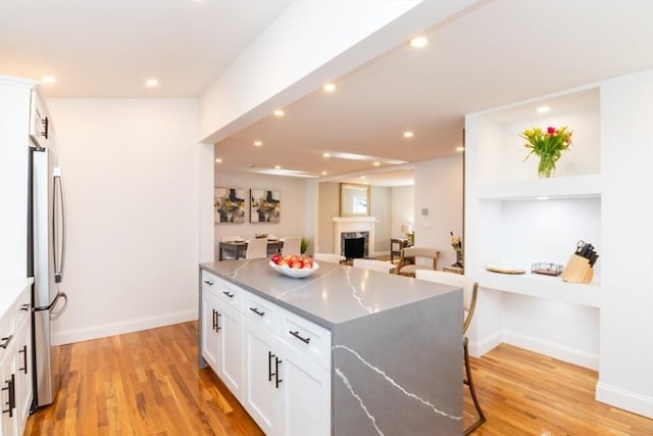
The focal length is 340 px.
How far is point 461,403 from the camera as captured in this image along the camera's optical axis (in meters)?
2.03

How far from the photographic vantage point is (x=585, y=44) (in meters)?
2.00

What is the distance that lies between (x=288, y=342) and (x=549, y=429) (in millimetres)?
1862

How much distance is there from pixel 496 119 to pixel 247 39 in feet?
8.42

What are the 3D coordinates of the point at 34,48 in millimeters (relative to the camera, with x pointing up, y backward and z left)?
(1258, -2492, 2171)

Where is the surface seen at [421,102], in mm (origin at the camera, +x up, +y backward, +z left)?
(1073, -3123, -888)

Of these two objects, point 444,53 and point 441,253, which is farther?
point 441,253

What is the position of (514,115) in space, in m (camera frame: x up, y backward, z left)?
(1.02, -3.37, -1.89)

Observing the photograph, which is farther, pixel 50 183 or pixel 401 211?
pixel 401 211

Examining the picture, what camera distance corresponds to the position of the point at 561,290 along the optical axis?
9.24 feet

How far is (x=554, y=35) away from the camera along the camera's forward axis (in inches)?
75.0

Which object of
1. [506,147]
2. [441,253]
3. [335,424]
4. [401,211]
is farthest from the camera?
[401,211]

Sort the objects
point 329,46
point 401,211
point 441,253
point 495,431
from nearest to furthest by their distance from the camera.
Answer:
point 329,46 → point 495,431 → point 441,253 → point 401,211

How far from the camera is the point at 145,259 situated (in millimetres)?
4035

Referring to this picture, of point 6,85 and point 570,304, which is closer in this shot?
point 6,85

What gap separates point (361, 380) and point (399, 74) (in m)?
2.09

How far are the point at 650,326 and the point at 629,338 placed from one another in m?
0.16

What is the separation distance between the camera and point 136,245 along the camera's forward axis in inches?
157

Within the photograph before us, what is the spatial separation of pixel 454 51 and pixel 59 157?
393 cm

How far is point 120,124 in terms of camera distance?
3.88 meters

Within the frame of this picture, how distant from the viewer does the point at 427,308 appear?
182 centimetres

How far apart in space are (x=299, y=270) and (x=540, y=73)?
2.24 meters

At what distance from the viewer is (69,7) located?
2021mm
